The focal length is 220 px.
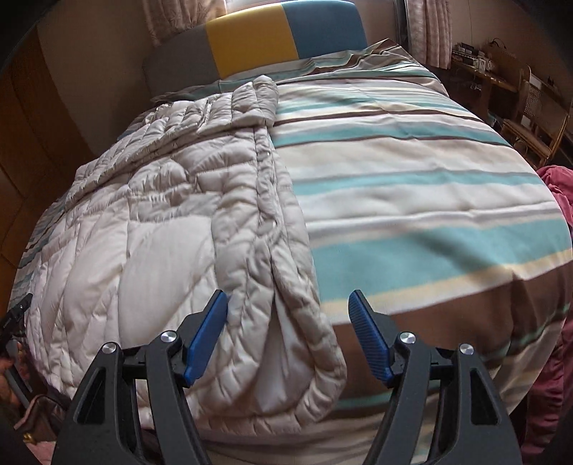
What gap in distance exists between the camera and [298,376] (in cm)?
10.0

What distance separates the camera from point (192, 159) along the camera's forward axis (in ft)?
0.802

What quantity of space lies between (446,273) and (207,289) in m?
0.167

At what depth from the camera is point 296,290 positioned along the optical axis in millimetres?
116

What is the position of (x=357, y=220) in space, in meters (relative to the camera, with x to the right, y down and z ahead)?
(0.060, -0.016, 0.178)

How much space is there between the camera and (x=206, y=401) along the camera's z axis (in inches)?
3.63

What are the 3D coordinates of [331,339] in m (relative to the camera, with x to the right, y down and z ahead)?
(0.023, 0.052, 0.106)

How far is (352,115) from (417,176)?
16.7cm

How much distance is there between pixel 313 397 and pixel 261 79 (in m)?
0.441

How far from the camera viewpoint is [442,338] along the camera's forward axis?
10.7cm

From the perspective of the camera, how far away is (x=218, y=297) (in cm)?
10.6

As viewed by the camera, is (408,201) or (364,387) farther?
(408,201)

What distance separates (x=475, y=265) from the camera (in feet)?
0.415

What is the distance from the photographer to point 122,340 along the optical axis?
0.361ft

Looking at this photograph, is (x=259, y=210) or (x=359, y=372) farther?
(x=259, y=210)

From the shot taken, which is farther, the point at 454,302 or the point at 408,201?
the point at 408,201

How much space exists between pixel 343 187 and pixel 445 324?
151mm
